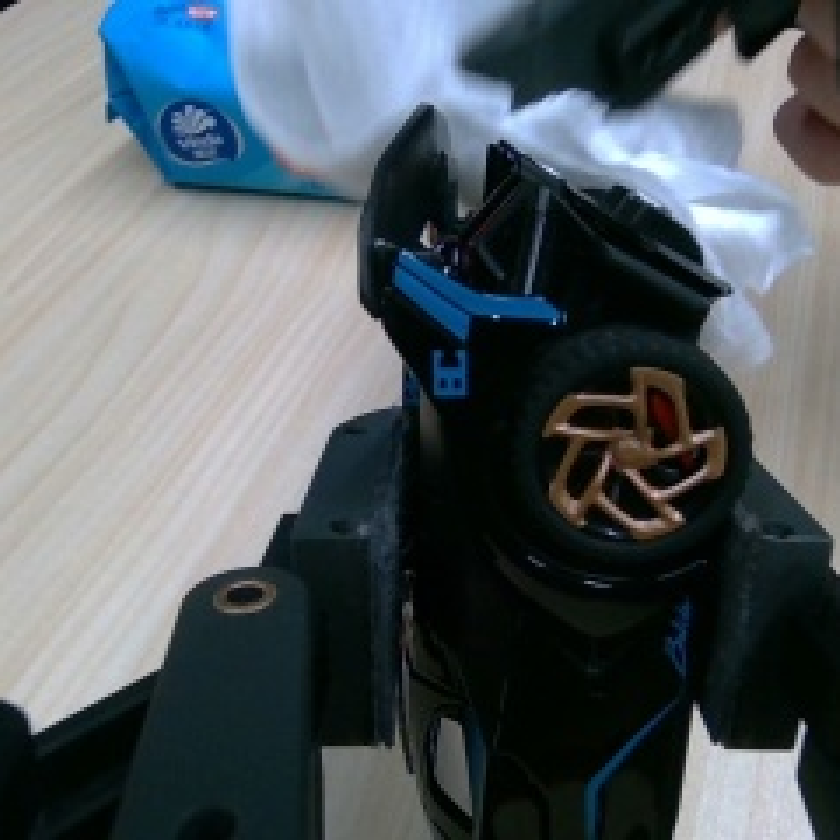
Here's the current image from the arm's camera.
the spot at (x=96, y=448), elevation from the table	0 millimeters.
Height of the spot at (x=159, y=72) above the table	53 millimeters.
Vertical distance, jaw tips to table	99 millimeters.
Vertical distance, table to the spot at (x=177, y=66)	55 millimeters.
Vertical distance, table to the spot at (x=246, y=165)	19 millimeters.
